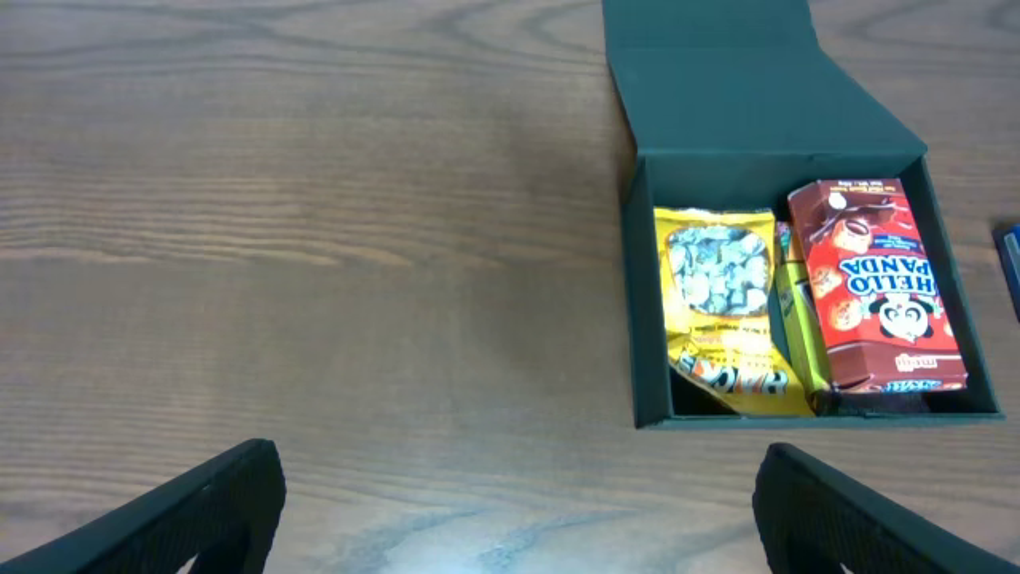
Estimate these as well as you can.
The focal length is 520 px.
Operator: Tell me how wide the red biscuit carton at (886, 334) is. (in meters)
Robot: Around 0.071 m across.
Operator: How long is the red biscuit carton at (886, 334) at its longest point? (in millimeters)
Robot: It's 145 mm long.
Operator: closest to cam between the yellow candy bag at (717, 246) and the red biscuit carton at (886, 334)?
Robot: The red biscuit carton.
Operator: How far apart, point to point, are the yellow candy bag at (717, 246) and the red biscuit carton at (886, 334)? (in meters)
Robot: roughly 0.119 m
